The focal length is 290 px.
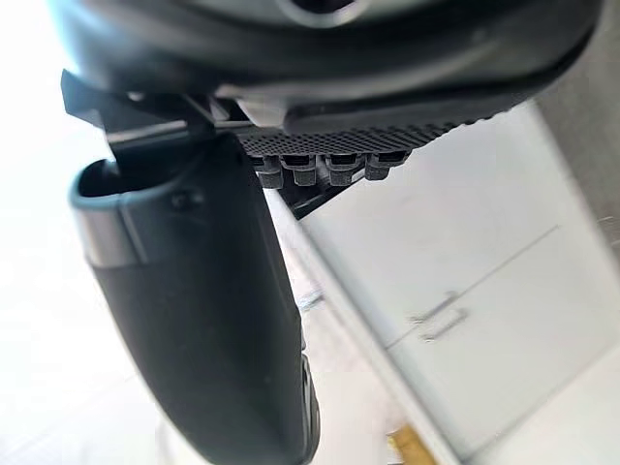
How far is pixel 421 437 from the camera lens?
71.1cm

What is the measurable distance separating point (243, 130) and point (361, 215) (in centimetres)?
61.6

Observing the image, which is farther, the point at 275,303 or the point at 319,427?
the point at 319,427

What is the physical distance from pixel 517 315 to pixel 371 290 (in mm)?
416

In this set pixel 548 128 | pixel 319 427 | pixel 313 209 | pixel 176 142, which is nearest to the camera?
pixel 176 142

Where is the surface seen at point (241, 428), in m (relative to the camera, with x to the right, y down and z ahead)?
(-0.016, 0.041, 0.063)

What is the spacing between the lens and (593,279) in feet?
2.681

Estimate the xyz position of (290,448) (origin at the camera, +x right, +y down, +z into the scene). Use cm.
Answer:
(-0.6, 5.3, 7.4)

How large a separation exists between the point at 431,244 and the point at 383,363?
306mm

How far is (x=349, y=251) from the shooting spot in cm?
66.9

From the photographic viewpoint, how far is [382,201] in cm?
68.2

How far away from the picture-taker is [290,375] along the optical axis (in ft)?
0.227

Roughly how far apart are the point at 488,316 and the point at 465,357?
12.1cm

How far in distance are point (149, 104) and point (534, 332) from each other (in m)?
0.993

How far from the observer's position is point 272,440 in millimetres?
69

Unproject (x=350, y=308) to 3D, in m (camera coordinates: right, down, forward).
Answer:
(0.078, 0.164, 0.667)

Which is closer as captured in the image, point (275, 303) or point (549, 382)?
point (275, 303)

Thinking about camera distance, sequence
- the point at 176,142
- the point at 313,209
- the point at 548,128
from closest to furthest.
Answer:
the point at 176,142, the point at 313,209, the point at 548,128

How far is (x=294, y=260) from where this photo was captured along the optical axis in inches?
25.05

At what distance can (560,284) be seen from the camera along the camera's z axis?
2.609 feet

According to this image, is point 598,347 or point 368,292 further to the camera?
point 598,347

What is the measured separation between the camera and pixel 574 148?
755 mm

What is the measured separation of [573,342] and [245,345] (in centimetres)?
108.2
